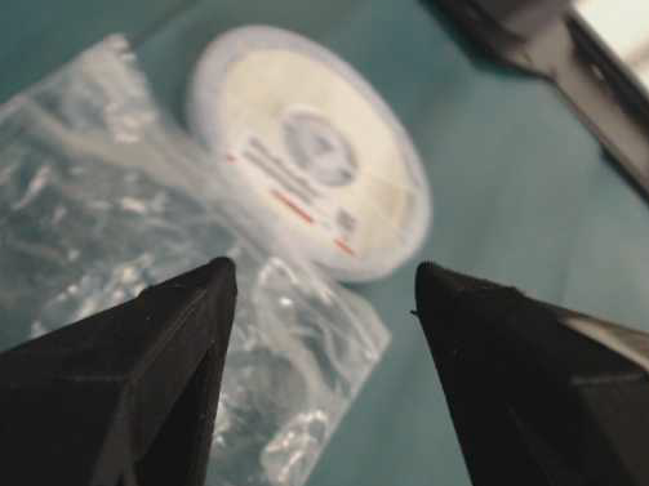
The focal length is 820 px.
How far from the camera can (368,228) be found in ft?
1.51

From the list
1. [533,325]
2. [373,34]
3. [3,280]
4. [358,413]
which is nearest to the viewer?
[533,325]

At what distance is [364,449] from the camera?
0.39m

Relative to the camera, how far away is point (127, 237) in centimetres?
35.7

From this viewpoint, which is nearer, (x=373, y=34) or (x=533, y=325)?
(x=533, y=325)

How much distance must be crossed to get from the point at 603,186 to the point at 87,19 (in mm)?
443

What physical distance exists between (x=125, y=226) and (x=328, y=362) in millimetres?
117

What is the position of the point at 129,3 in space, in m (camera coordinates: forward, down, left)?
(0.429, -0.126, 0.102)

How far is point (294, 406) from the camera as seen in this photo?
0.37 m

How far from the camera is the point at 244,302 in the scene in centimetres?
38.1

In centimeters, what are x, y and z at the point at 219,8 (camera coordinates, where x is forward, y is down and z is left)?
(47.2, -13.5, 6.0)

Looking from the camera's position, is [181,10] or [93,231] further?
[181,10]

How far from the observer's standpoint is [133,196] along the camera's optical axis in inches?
14.54

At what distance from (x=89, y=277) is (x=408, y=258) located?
19.8cm

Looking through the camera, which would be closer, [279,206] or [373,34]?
[279,206]

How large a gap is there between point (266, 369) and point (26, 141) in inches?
5.69

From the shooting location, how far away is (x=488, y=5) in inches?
25.68

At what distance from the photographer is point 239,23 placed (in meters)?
0.48

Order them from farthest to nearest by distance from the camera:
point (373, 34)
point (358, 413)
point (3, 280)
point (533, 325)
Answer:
1. point (373, 34)
2. point (358, 413)
3. point (3, 280)
4. point (533, 325)

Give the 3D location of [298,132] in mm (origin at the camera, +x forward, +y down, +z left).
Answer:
(461, -62, 14)

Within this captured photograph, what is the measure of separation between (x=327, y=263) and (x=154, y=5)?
0.548 ft

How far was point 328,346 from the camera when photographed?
0.40 meters

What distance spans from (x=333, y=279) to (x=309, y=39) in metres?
0.17
